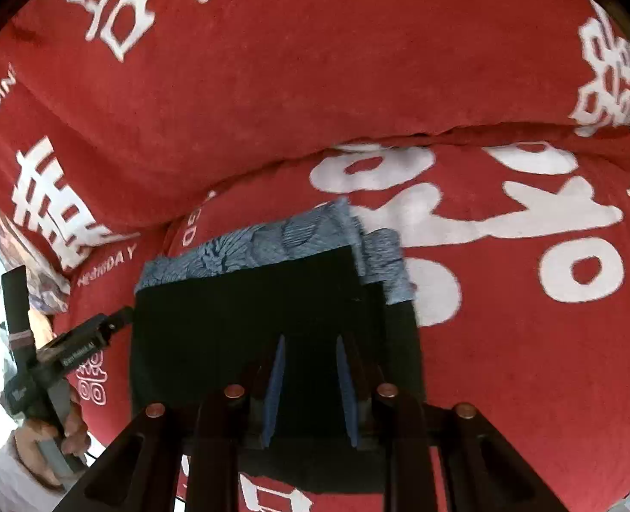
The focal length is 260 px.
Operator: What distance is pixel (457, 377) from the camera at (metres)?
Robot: 0.17 metres
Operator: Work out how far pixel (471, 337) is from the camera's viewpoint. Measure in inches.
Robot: 7 inches
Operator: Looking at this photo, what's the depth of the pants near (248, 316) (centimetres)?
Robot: 19 centimetres
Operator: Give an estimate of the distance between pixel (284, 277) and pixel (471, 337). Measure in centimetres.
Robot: 15 centimetres
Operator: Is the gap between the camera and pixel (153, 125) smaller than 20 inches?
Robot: Yes
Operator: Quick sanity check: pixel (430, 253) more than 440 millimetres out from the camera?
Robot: No
